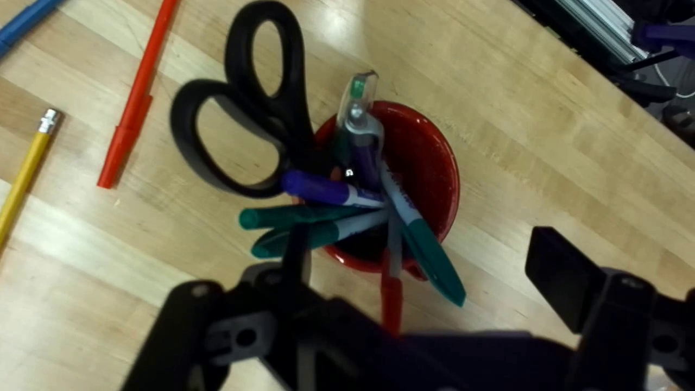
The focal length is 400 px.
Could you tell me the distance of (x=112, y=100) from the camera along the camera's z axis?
0.251 meters

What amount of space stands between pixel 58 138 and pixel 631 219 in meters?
0.450

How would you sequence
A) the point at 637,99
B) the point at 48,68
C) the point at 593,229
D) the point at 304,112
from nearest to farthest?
the point at 304,112
the point at 48,68
the point at 593,229
the point at 637,99

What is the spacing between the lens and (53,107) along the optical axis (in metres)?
0.243

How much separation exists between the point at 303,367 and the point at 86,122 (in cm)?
23.1

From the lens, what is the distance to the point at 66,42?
246 mm

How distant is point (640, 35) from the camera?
43.7 centimetres

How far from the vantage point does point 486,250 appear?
0.322m

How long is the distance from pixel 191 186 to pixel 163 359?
0.195 meters

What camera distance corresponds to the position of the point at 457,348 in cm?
9.0

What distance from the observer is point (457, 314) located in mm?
315

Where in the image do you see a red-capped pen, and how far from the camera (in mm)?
(392,298), 178 mm

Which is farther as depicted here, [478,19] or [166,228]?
[478,19]

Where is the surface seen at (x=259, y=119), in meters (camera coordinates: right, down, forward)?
(-0.030, -0.026, 0.134)

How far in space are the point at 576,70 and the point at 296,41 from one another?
294mm

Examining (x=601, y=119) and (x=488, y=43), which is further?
(x=601, y=119)

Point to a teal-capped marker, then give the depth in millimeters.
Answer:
(422, 237), 208 millimeters

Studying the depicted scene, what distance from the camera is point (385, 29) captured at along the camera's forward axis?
299 millimetres

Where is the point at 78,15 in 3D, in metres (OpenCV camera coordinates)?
(-0.167, -0.112, 0.247)
